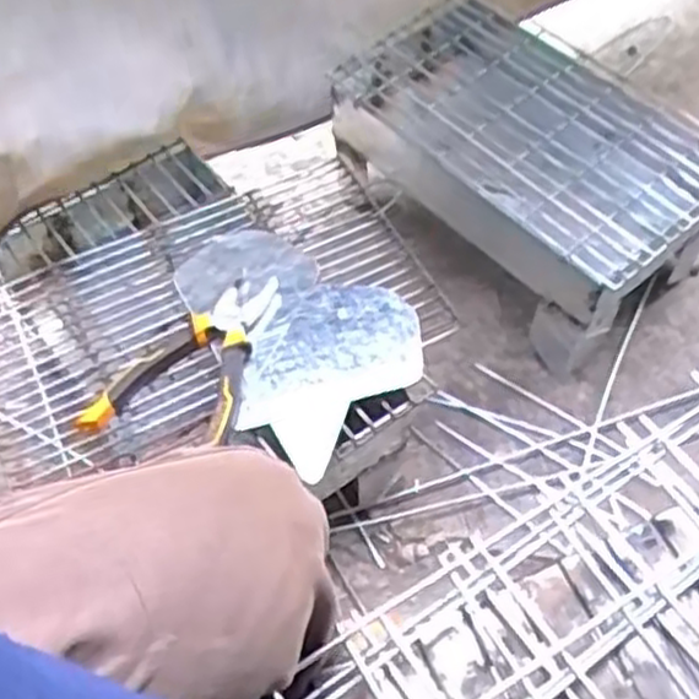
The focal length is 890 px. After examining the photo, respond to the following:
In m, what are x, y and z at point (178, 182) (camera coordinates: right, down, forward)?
(-0.174, -0.170, 0.904)

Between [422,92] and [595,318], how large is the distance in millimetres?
363

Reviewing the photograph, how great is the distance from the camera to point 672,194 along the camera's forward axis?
0.86 metres

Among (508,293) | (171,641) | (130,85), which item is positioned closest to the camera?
(171,641)

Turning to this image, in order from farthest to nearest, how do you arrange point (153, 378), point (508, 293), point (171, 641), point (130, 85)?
point (508, 293)
point (130, 85)
point (153, 378)
point (171, 641)

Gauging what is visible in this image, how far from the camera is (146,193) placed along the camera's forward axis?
2.931ft

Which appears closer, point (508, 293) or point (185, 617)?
point (185, 617)

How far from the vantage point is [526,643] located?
15.76 inches

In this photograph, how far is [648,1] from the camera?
1350 mm

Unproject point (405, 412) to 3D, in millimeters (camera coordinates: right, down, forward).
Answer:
(45, 51, 723)

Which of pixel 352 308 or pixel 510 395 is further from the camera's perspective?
pixel 510 395

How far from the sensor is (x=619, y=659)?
0.40 metres

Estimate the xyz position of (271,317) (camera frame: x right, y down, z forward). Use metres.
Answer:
(-0.065, -0.027, 0.747)

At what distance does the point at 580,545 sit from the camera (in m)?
0.42

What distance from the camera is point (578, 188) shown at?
0.86 meters

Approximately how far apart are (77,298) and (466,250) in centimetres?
45.1

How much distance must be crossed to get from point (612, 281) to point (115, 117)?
497 mm

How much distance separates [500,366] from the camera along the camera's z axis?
931mm

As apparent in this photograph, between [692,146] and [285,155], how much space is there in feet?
1.62

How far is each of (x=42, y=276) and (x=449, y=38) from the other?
0.51 meters

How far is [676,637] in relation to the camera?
403 mm

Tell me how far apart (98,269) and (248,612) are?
53.4 centimetres

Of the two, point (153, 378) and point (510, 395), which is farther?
point (510, 395)
